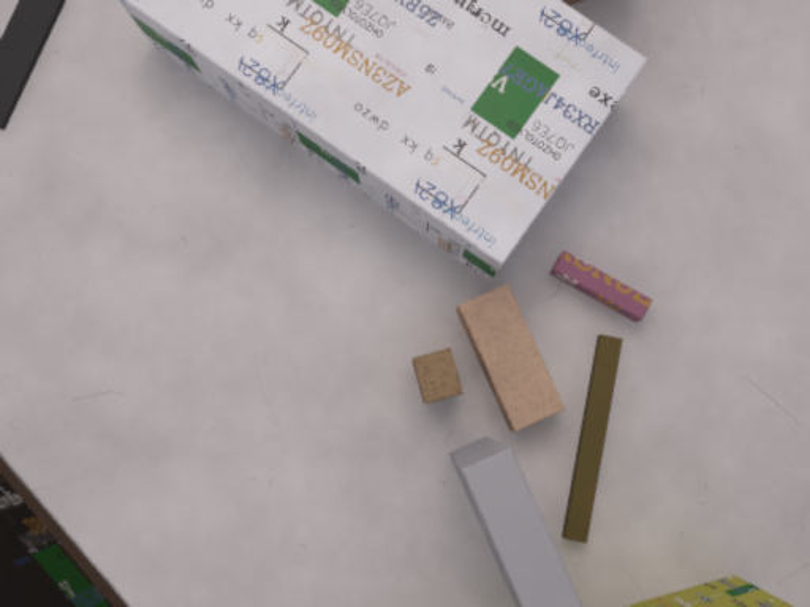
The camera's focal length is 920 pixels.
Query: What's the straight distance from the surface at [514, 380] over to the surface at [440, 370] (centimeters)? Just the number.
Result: 4.6
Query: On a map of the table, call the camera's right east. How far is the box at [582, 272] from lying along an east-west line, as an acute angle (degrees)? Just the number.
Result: 30
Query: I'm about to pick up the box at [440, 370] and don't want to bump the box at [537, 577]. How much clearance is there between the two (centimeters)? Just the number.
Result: 2.6
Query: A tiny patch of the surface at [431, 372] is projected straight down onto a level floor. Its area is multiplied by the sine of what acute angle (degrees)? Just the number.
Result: 90
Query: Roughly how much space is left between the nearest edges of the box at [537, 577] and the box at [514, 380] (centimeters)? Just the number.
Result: 1.3
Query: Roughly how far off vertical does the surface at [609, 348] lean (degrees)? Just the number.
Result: 90
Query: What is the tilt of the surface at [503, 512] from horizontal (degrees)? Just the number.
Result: 0
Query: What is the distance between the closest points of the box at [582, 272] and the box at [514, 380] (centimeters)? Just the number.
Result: 2.6
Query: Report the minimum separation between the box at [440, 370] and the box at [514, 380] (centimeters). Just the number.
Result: 1.4
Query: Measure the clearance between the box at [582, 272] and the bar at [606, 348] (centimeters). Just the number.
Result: 1.2
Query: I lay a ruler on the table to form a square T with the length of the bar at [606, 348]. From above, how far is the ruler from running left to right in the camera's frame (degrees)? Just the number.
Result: 13
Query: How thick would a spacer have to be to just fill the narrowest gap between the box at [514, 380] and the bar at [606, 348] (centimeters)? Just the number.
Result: 1.4
